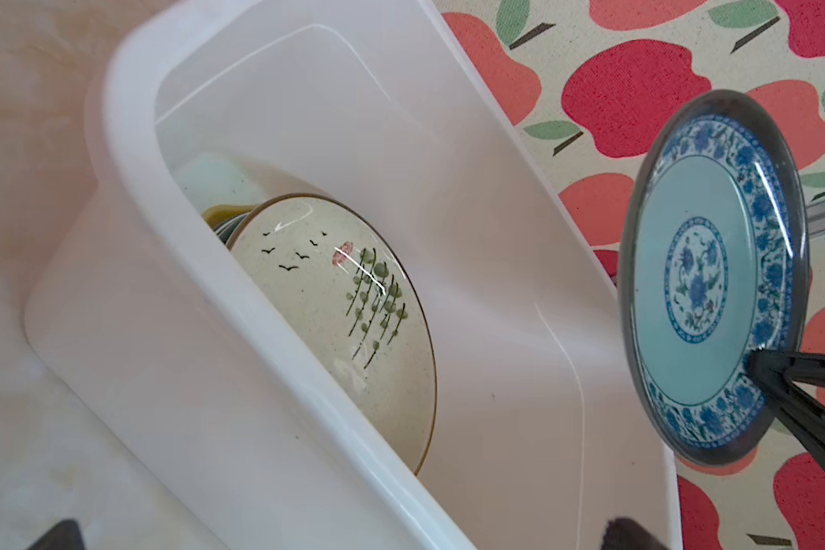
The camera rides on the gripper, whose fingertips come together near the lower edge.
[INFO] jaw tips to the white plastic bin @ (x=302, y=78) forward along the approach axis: 26.9 cm
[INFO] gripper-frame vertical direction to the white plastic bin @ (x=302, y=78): Up
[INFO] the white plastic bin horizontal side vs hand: Left
